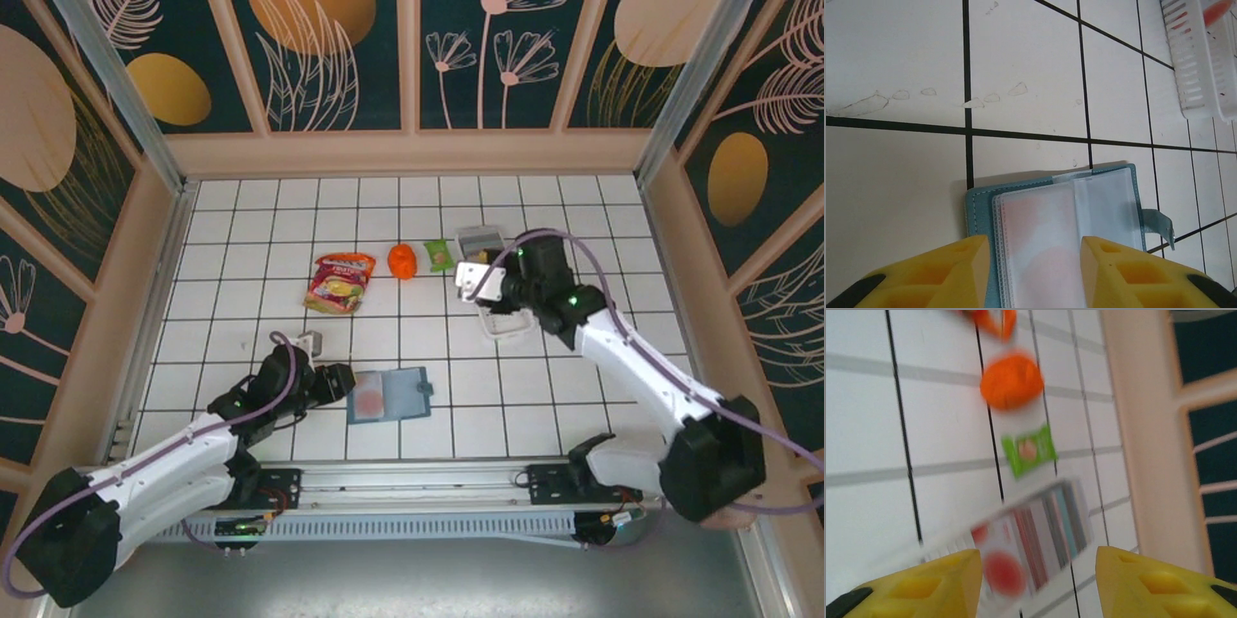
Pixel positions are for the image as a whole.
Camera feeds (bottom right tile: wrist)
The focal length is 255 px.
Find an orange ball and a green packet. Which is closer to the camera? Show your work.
Orange ball: pixel (1011, 380), depth ≈ 27.3 cm
Green packet: pixel (1029, 450), depth ≈ 32.3 cm
Comparison: 27.3 < 32.3
Answer: orange ball
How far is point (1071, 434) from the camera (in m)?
0.406
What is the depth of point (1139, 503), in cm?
51.6
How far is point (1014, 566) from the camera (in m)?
0.245
